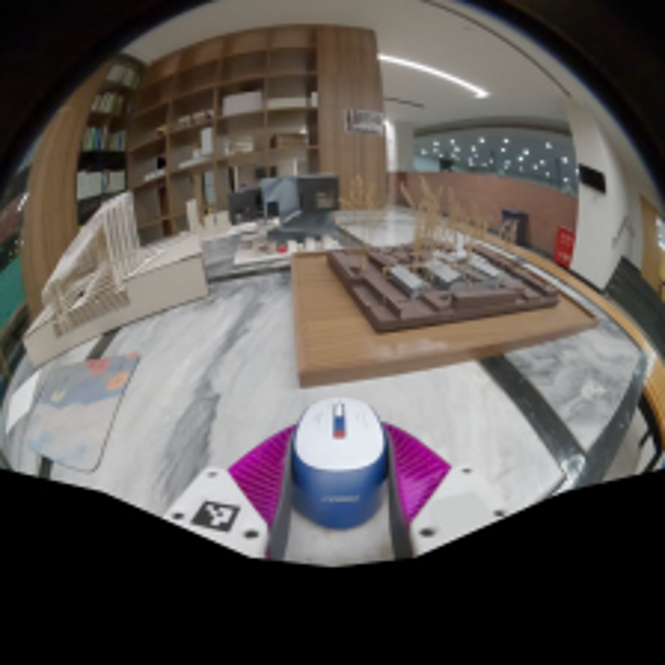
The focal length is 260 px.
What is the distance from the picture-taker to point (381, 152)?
90.03 inches

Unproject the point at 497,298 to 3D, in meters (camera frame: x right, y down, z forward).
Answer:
(0.244, -0.050, 0.328)

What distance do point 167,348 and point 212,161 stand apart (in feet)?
8.773

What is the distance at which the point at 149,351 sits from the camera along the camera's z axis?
30.6 centimetres

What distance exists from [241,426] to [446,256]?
0.471m

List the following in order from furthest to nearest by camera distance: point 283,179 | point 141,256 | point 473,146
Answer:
1. point 473,146
2. point 283,179
3. point 141,256

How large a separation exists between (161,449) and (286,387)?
0.141 metres

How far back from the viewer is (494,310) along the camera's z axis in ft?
1.088

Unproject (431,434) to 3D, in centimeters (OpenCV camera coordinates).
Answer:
(8.3, 8.7, 19.6)

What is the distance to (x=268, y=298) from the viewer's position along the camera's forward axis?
436 mm

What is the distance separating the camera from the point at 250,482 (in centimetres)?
9.2

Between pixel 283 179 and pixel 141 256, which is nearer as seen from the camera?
pixel 141 256

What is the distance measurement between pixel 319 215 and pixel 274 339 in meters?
0.437

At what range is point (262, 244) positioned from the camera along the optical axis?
65.7 centimetres

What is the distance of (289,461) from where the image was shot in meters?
0.119

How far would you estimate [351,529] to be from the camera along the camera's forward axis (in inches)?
5.16

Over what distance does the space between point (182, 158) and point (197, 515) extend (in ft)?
11.806

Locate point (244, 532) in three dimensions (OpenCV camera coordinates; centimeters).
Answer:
(-2.8, 6.4, 6.0)

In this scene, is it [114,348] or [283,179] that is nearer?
[114,348]

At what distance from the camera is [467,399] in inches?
8.88

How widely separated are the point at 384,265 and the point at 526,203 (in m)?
5.244

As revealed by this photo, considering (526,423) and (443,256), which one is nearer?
(526,423)

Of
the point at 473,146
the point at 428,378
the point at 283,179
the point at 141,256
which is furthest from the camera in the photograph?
the point at 473,146
